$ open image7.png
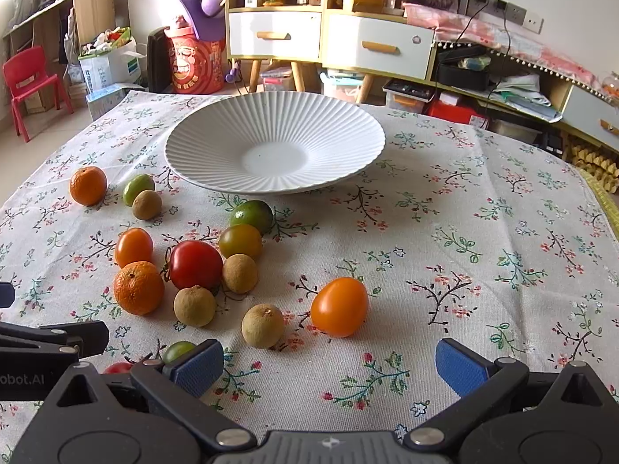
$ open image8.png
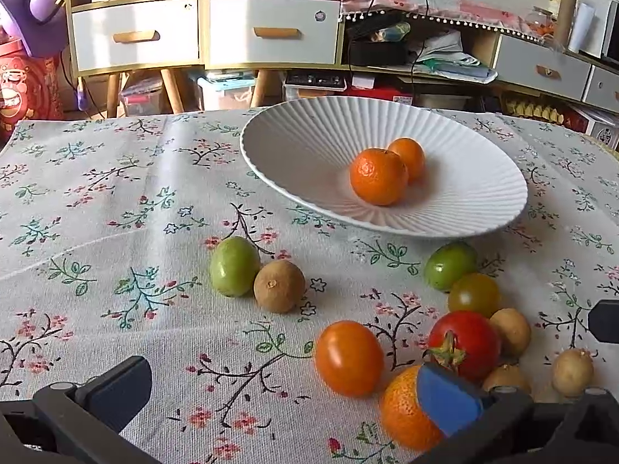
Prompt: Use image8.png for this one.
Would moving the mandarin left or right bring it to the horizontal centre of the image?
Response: Left

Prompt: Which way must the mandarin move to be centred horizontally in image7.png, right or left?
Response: Right

